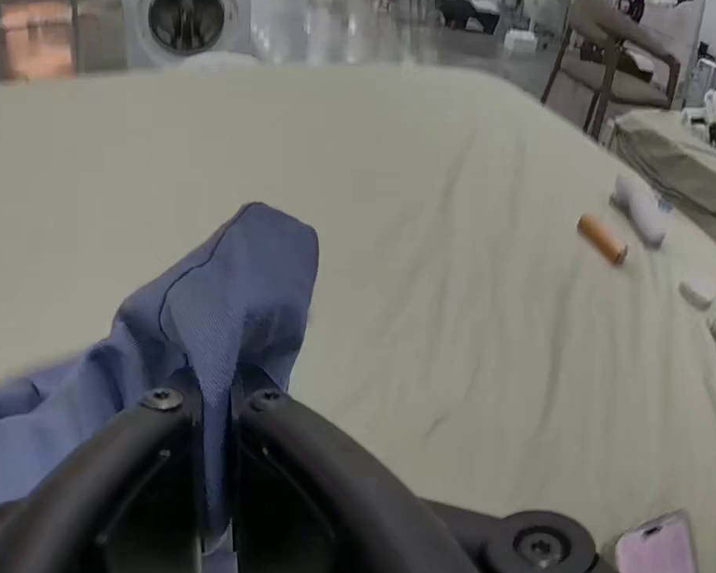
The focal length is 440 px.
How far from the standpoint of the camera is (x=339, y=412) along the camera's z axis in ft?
1.02

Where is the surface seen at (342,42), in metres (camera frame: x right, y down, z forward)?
(-0.049, -1.965, 3.255)

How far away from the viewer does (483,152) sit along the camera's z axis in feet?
2.10

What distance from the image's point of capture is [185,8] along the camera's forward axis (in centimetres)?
159.9

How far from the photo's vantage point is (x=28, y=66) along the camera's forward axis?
230.3 cm

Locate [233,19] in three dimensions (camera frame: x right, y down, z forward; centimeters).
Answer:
(-51.1, -117.8, 165.5)

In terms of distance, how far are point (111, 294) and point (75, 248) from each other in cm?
7.9

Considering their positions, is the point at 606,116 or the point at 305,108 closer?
the point at 305,108

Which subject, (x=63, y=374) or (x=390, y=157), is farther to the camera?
(x=390, y=157)

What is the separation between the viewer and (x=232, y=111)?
25.07 inches

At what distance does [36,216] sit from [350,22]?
433.8 centimetres

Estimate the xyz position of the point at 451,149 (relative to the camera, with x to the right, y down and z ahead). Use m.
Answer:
(0.145, -0.194, 0.634)

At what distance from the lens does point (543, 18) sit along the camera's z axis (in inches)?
193.14

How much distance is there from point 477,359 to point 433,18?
17.746ft

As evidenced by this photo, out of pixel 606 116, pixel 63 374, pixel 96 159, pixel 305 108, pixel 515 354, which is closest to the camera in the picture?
pixel 63 374

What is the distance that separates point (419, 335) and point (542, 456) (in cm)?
14.1

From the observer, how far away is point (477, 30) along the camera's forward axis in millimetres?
4280

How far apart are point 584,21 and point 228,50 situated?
1665mm

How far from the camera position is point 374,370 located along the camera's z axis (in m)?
0.34

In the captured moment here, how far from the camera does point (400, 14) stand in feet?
15.06

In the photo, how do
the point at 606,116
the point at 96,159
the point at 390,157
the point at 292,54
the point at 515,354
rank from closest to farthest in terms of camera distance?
the point at 515,354 < the point at 96,159 < the point at 390,157 < the point at 606,116 < the point at 292,54

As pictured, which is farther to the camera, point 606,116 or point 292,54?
point 292,54

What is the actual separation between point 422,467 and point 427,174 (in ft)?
1.25
